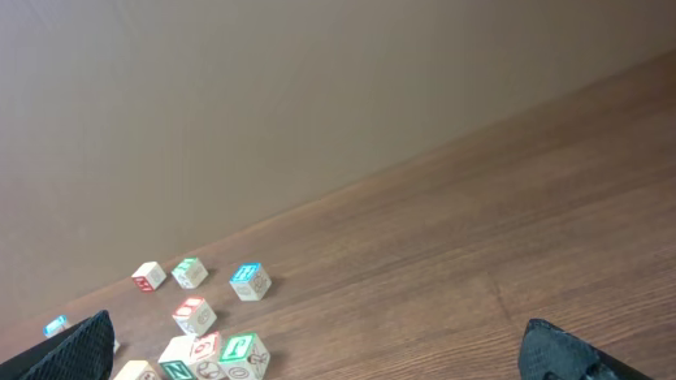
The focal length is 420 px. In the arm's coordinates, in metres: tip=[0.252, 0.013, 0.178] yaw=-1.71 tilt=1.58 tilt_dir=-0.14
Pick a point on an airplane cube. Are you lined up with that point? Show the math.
Airplane cube: at (245, 358)
Going straight down, the gripper lands: below the picture
Error right in the picture ≈ -0.143 m
Error up in the picture ≈ 0.189 m
Picture right, in the arm's axes = (cos(yaw), sin(yaw)) = (cos(-1.71), sin(-1.71)) = (-0.139, -0.990)
Picture up, in the arm's axes = (-sin(yaw), cos(yaw)) = (0.990, -0.139)
Move = error right × picture right + error up × picture up = -0.143 × (-0.139, -0.990) + 0.189 × (0.990, -0.139) = (0.207, 0.115) m
New position = tip + move = (0.252, 0.013) + (0.207, 0.115) = (0.459, 0.128) m
Distance to move = √(0.207² + 0.115²) = 0.237 m
Lined up (within 0.02 m)? 0.237 ≥ 0.02, so no
